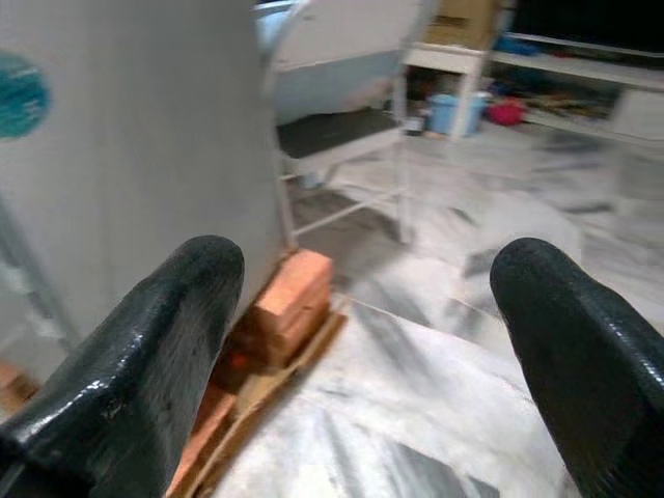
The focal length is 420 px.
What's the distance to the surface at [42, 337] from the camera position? 50.0 cm.
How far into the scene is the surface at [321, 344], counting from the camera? 98.6 cm.
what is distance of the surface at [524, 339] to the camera 9.0 cm.
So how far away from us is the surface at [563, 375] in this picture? 7.6 cm.
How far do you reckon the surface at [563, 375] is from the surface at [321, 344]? 93.7 cm.
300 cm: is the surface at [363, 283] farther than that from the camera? No.
